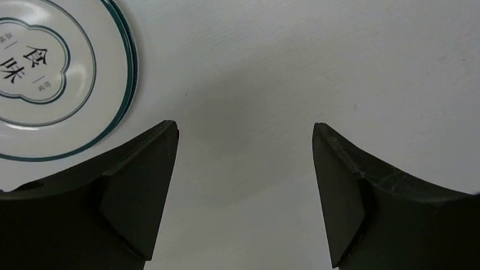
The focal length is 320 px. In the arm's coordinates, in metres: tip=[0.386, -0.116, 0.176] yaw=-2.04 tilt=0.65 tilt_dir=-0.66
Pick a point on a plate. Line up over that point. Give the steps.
Plate: at (69, 65)
Going straight down, the gripper lands at: (226, 69)
Error right in the picture ≈ -0.139 m
Error up in the picture ≈ 0.007 m
Picture right, in the arm's axes = (cos(yaw), sin(yaw)) = (cos(-2.04), sin(-2.04)) = (-0.452, -0.892)
Picture up, in the arm's axes = (-sin(yaw), cos(yaw)) = (0.892, -0.452)
Move = error right · picture right + error up · picture up = -0.139 · (-0.452, -0.892) + 0.007 · (0.892, -0.452) = (0.069, 0.121) m
New position = tip + move = (0.386, -0.116) + (0.069, 0.121) = (0.455, 0.005) m
Length of the move = √(0.069² + 0.121²) = 0.139 m
Lined up before moving (within 0.02 m)? 0.139 ≥ 0.02, so no
